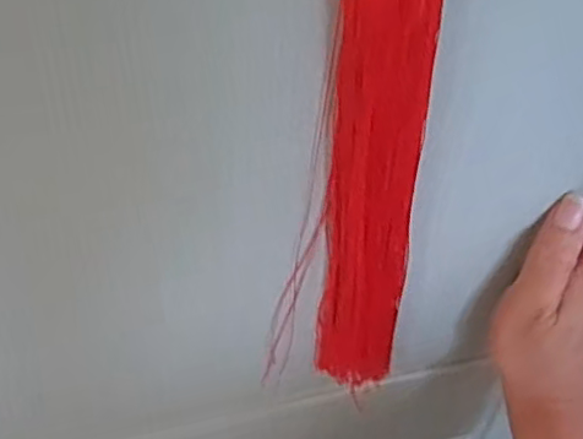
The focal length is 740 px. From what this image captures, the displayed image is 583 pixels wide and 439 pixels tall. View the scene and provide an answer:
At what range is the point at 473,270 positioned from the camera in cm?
36.5

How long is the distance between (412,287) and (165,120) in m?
0.17

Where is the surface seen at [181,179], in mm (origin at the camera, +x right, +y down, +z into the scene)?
(-39, -15, 269)

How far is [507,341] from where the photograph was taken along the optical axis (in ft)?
1.20

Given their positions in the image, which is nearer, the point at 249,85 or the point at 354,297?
the point at 249,85

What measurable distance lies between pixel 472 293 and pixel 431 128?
0.427 ft

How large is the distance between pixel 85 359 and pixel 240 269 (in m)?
0.09

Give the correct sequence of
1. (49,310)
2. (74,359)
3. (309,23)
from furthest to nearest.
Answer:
1. (74,359)
2. (49,310)
3. (309,23)

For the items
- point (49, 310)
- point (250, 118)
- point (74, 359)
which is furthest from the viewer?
point (74, 359)

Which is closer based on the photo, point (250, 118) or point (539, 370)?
point (250, 118)

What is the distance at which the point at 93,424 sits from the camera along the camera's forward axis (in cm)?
38.7

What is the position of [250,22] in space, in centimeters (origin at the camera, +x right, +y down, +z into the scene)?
(-1.3, -6.2, 22.8)

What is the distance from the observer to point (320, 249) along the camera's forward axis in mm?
322

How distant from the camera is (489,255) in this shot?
0.36 m

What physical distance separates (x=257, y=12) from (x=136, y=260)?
11.8 cm

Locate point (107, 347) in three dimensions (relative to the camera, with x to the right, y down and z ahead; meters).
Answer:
(-0.081, 0.056, 0.341)

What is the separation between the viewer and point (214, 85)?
0.24 meters

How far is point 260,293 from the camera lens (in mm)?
338

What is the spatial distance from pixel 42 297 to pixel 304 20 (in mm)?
154

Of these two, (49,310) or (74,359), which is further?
(74,359)

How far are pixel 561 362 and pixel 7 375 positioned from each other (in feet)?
0.84

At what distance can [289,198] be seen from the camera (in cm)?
29.3

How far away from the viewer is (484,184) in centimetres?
32.0
